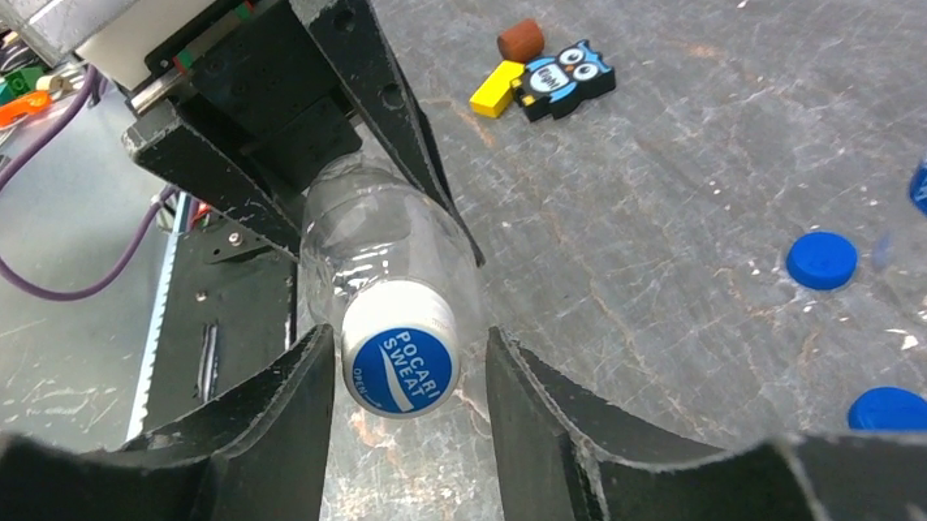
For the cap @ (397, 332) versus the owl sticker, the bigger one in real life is the owl sticker.
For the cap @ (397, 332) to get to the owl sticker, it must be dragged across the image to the right.
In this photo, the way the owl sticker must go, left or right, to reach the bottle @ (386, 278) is left.
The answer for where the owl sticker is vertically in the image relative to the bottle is up.
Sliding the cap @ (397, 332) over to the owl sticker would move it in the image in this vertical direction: up.
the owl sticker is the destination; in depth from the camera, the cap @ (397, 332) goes farther
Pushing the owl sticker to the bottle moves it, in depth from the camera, closer
